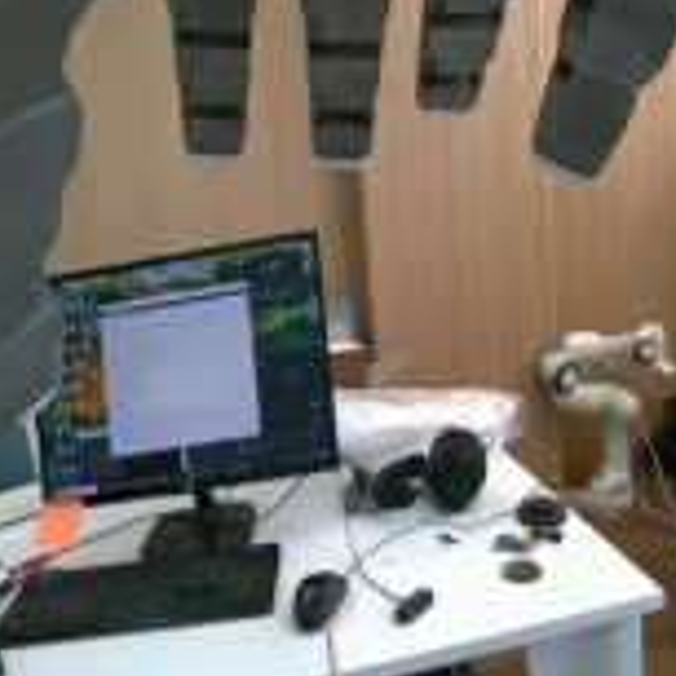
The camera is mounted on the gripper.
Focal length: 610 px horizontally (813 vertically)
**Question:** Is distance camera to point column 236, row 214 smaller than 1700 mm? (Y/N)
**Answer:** N

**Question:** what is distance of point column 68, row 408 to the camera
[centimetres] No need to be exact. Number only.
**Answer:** 109

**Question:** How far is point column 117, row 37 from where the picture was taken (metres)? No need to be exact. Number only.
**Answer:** 2.66

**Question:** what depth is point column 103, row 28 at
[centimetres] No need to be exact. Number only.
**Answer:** 265

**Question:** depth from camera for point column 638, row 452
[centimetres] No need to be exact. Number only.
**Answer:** 312

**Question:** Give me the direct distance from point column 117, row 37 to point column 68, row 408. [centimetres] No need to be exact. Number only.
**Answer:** 199

